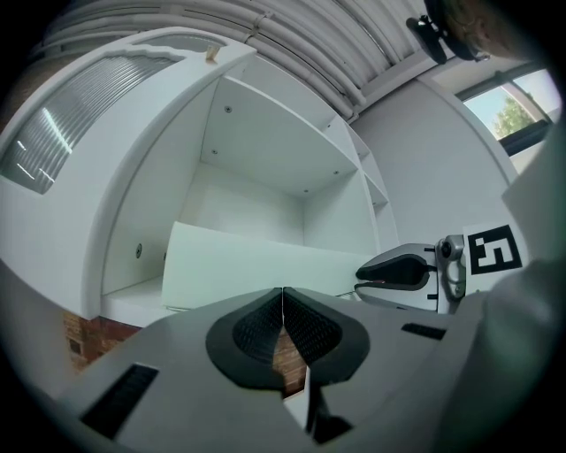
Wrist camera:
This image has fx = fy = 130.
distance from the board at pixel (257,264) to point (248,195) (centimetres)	32.3
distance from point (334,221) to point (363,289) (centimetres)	25.8
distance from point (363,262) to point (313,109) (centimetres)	57.9
